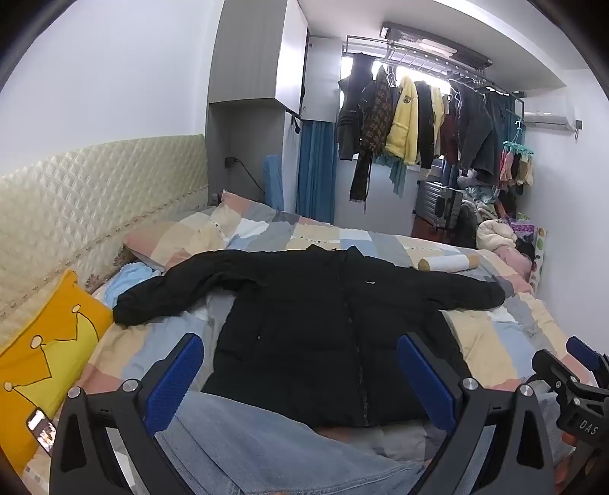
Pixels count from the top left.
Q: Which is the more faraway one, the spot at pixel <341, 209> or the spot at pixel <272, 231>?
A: spot at pixel <341, 209>
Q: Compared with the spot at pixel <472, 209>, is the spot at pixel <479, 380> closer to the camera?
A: yes
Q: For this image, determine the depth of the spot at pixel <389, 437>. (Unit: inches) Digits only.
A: 12.8
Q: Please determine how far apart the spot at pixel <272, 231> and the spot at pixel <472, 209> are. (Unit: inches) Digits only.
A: 79.0
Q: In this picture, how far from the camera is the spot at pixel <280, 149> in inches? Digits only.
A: 63.6
